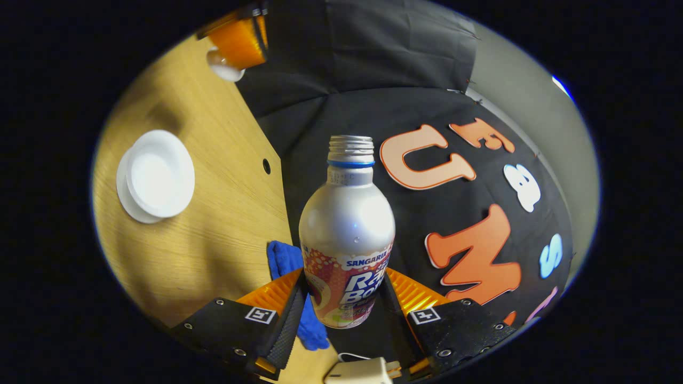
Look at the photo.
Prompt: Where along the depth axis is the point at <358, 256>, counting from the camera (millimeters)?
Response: ~79 mm

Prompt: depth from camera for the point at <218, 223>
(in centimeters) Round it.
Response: ~22 cm

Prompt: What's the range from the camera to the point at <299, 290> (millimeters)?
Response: ~99 mm

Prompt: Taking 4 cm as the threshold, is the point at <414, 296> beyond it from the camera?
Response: Yes

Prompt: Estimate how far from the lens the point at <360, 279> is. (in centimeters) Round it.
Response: ~9 cm

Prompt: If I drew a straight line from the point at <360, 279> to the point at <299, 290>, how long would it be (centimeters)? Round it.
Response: ~5 cm

